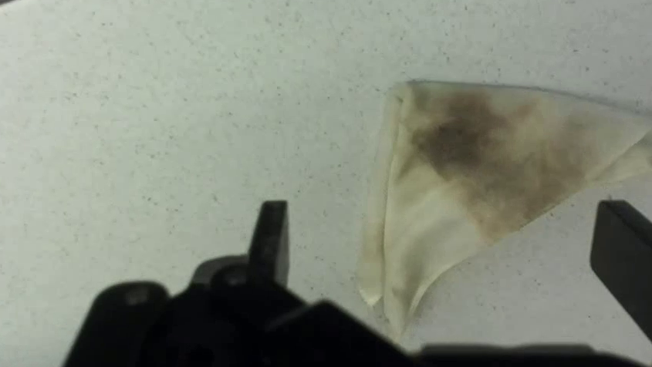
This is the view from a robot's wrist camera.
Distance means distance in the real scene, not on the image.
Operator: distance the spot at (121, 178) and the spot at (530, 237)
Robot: roughly 32.9 centimetres
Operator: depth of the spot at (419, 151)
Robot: roughly 40.9 centimetres
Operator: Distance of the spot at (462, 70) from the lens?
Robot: roughly 40.6 centimetres
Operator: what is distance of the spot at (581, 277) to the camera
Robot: roughly 48.6 centimetres
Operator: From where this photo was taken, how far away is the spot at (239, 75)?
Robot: roughly 40.3 centimetres
